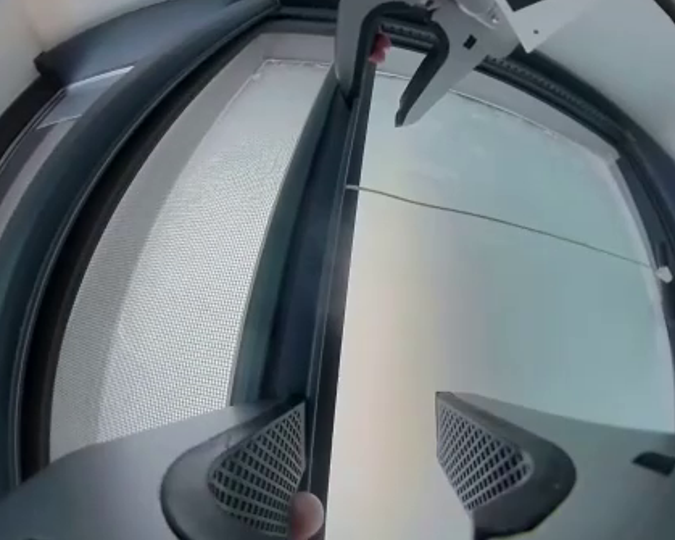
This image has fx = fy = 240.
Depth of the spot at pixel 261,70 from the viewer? About 0.322 m
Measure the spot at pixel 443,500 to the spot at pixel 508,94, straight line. About 0.581 m
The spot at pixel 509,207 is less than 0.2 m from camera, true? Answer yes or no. No
